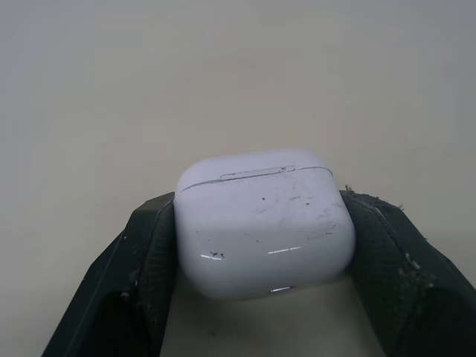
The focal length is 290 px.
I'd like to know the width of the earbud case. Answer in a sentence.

The real-world width of the earbud case is close to 4.8 centimeters.

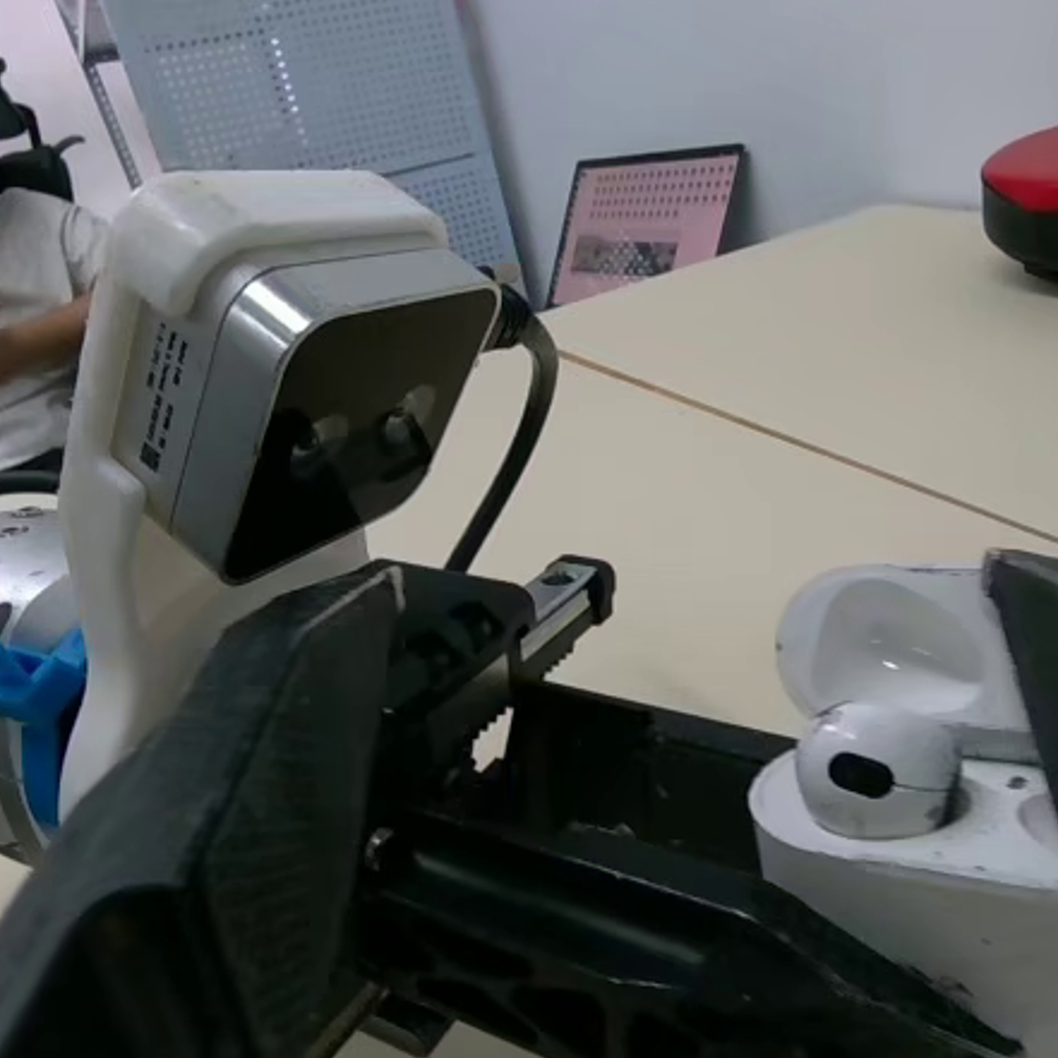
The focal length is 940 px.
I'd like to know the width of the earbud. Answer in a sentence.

The real-world width of the earbud is close to 1.6 centimeters.

